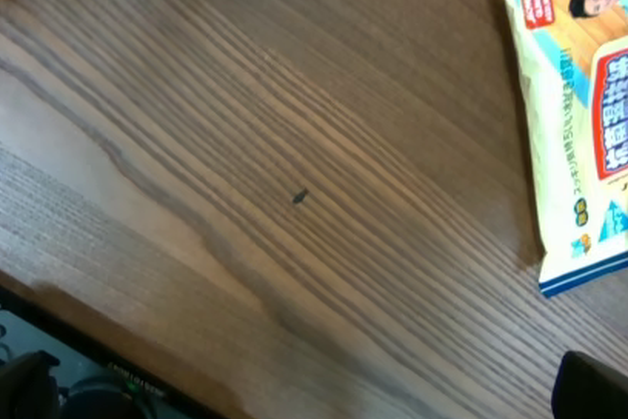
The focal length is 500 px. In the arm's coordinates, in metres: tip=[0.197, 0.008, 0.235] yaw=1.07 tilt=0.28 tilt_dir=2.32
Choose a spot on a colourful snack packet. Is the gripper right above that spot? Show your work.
Colourful snack packet: pixel (597, 3)
Where the gripper would land: (271, 183)
Gap right in the picture ≈ 0.189 m
Gap up in the picture ≈ 0.111 m
Picture right, in the arm's axes = (cos(yaw), sin(yaw)) = (cos(1.07), sin(1.07)) = (0.480, 0.877)
Picture up, in the arm's axes = (-sin(yaw), cos(yaw)) = (-0.877, 0.480)
Move = gap right × picture right + gap up × picture up = 0.189 × (0.480, 0.877) + 0.111 × (-0.877, 0.480) = (-0.007, 0.219) m
Target = tip + move = (0.197, 0.008) + (-0.007, 0.219) = (0.190, 0.227) m
Distance to move = √((-0.007)² + 0.219²) = 0.219 m
Lined up (within 0.02 m)? 0.219 ≥ 0.02, so no
